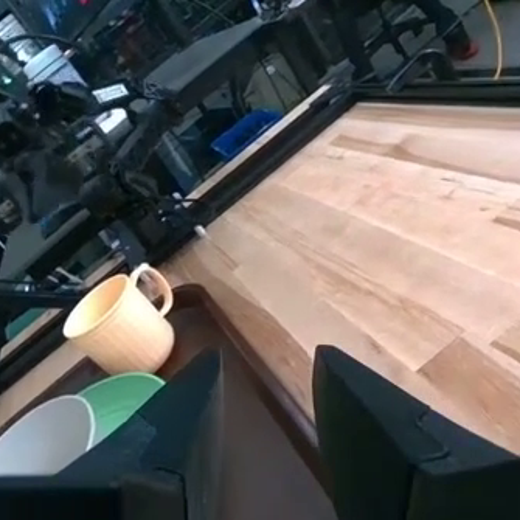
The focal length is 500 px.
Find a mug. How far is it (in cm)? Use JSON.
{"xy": [117, 326], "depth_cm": 50.0}
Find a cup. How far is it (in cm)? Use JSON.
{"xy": [47, 440], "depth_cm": 45.1}
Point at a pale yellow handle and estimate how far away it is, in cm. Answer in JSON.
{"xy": [143, 270], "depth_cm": 57.0}
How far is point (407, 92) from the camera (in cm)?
66.1
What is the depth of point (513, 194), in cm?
40.7
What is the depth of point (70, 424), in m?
0.433
